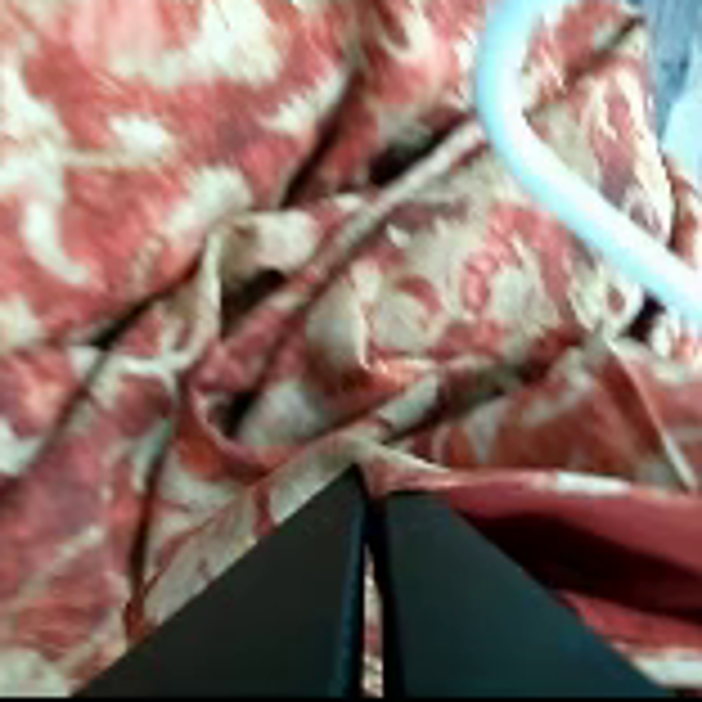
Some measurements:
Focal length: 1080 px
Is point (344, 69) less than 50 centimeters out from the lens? Yes
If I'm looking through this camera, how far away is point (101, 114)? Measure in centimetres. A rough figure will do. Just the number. 28
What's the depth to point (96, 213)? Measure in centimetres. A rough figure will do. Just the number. 28
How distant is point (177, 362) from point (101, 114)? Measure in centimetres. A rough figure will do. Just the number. 7
